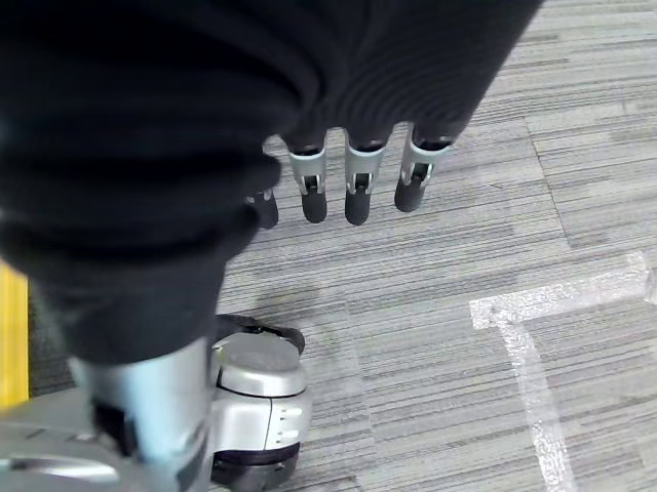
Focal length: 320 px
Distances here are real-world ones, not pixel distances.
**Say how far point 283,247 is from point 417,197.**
47.6 centimeters

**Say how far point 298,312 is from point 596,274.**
57.8 centimeters

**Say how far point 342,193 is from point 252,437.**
47.8 centimeters

